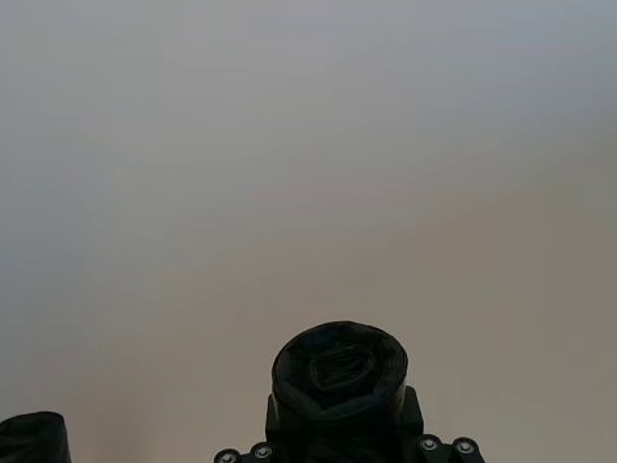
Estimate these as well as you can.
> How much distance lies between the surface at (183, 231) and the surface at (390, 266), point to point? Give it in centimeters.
18.6 centimetres
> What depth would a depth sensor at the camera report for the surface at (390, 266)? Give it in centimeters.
45.4 centimetres
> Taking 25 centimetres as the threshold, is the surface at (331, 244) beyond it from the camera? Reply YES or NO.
YES
